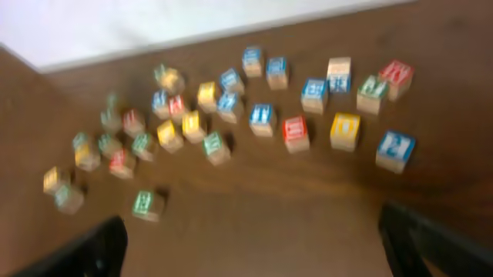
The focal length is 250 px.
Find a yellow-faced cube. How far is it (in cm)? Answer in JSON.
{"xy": [344, 134], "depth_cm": 30.3}
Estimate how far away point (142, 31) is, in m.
0.602
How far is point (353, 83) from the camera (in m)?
0.370
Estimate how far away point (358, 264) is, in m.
0.257
